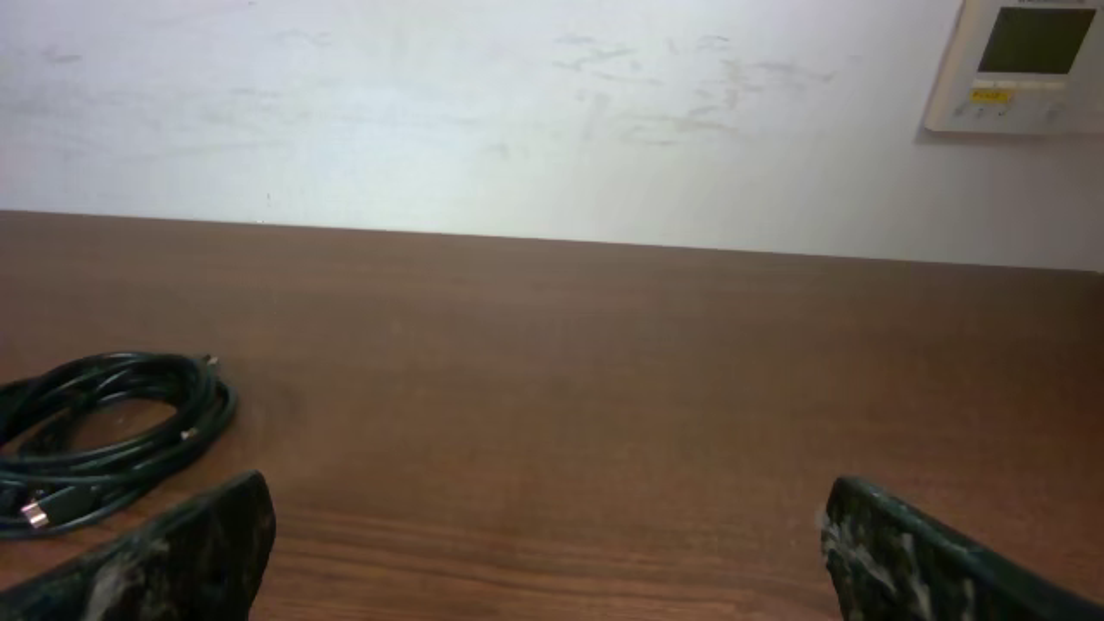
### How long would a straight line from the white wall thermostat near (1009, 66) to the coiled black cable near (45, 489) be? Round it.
31 in

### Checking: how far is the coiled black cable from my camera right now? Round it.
11 in

